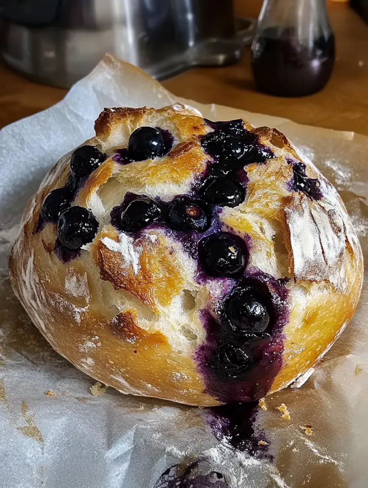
Question: the round bread loaf near column 187, row 258, width
Measure in mm.
Answer: Roughly 139 millimeters

Question: Looking at the blueberry near column 246, row 311, how wide is it, in mm?
Answer: Roughly 19 millimeters

Question: Estimate the actual length of the blueberry cluster near column 64, row 197. Measure in mm.
Answer: Roughly 44 millimeters

